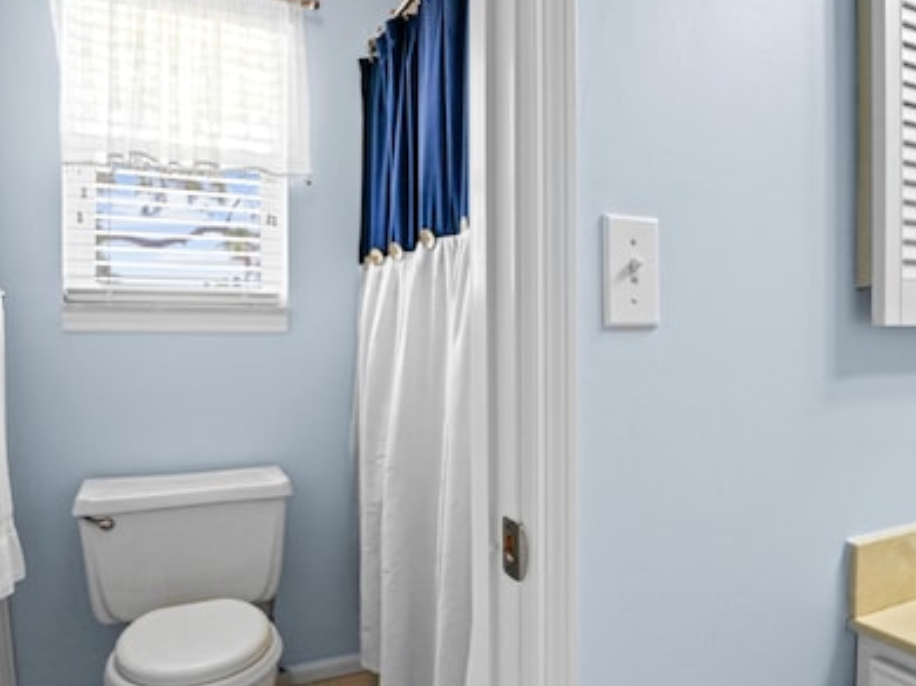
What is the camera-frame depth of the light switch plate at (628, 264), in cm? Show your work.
Edge pixels: (631, 215), (632, 329)
Real size across the line of sight ≈ 13.4 cm
Size in the image = sqrt((632 - 631)^2 + (329 - 215)^2) = 114 px
Focal length ≈ 690 px
Depth = focal length * real size / size in the image = 690 * 13.4 / 114 = 81.1 cm
